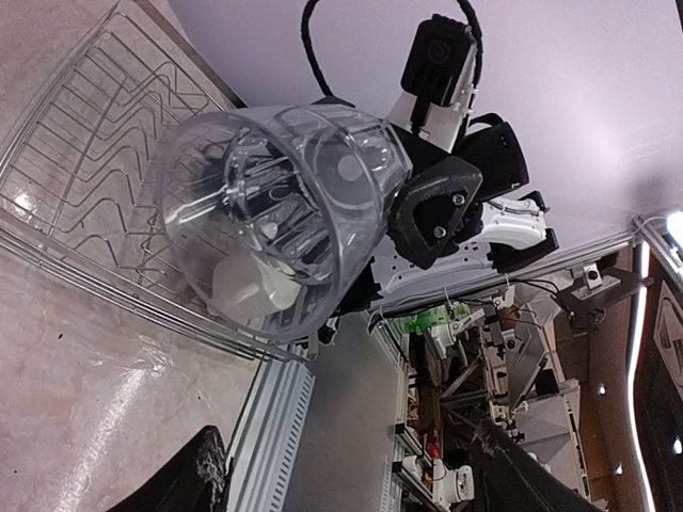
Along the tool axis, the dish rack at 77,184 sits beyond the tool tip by 25.9 centimetres.
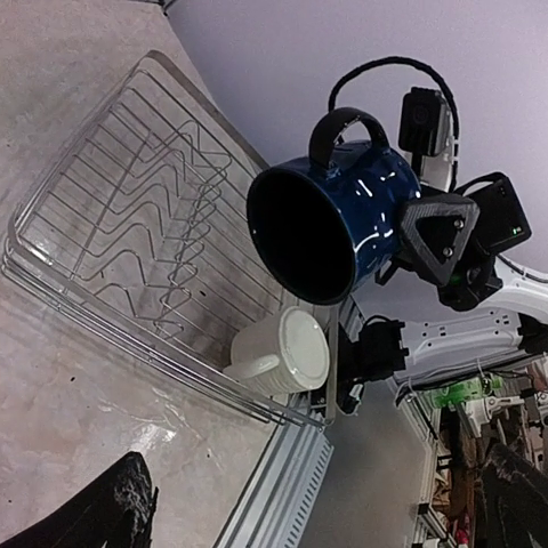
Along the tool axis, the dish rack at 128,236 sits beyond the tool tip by 34.3 centimetres.
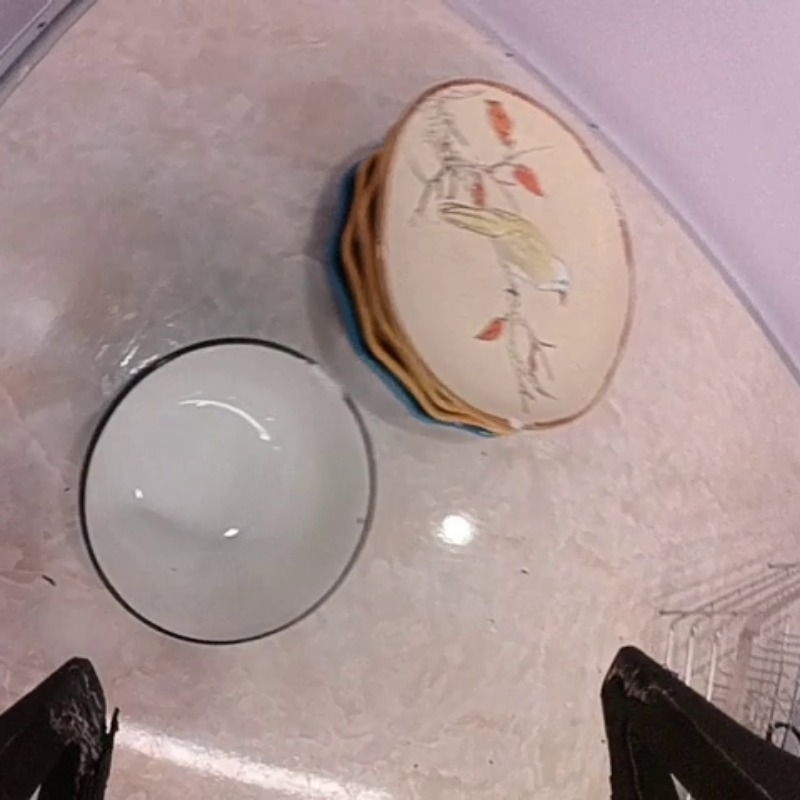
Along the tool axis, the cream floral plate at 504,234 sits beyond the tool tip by 26.0 centimetres.
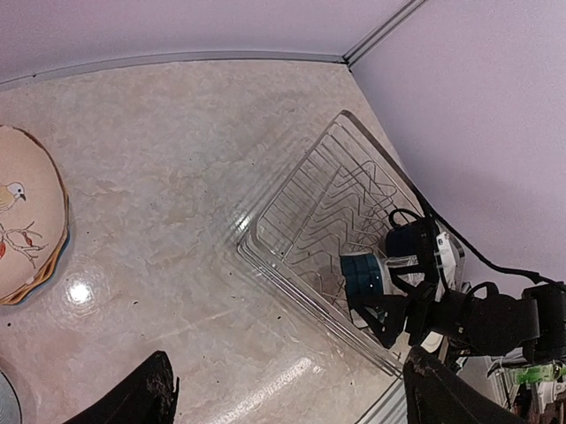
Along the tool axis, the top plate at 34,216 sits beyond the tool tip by 17.2 centimetres.
